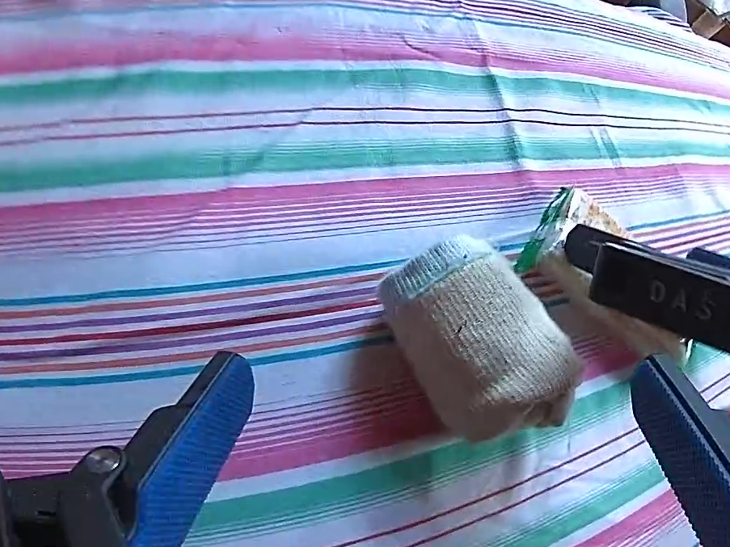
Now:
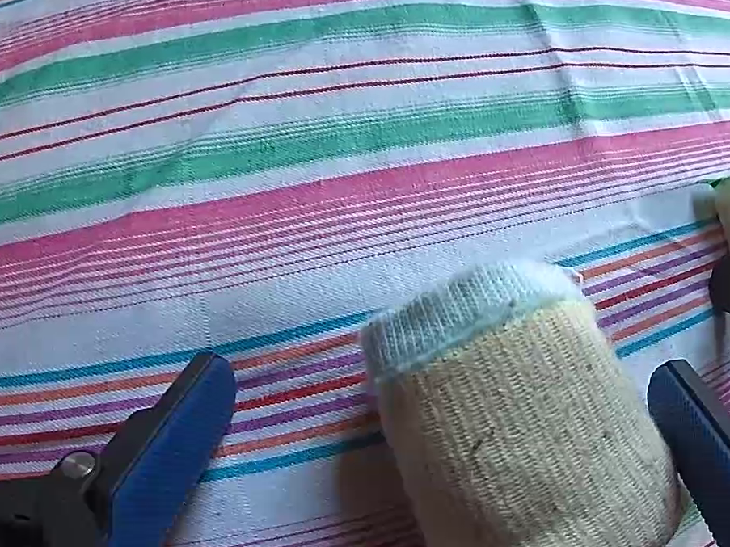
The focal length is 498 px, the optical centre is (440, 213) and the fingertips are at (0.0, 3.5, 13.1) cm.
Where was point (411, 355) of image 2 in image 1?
[414, 290]
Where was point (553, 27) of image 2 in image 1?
[507, 92]
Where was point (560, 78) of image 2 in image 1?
[508, 129]
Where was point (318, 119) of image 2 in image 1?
[354, 141]
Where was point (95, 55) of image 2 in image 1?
[193, 71]
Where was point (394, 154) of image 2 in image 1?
[401, 169]
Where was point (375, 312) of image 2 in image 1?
[392, 264]
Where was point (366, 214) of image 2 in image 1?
[385, 204]
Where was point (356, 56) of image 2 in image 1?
[377, 102]
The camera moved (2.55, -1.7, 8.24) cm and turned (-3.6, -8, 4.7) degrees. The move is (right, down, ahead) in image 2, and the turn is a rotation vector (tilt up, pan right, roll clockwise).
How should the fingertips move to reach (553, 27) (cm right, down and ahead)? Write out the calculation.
Match in image 1: (507, 92)
Lens distortion: too large to triangulate
Estimated depth ≈ 18.7 cm
Right of the camera ≈ 4.5 cm
Down from the camera ≈ -7.5 cm
From the fingertips = (right, down, depth) - fingertips = (4.5, -7.5, 18.7) - (0.0, 3.5, 13.1) = (4.5, -11.0, 5.6) cm
If I closed now, would that point be between the fingertips? no
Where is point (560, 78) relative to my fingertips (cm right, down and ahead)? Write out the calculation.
Match in image 1: (508, 129)
Lens distortion: too large to triangulate
Estimated depth ≈ 17.5 cm
Right of the camera ≈ 4.4 cm
Down from the camera ≈ -5.0 cm
From the fingertips = (right, down, depth) - fingertips = (4.4, -5.0, 17.5) - (0.0, 3.5, 13.1) = (4.4, -8.5, 4.4) cm
If I closed now, would that point be between the fingertips? no
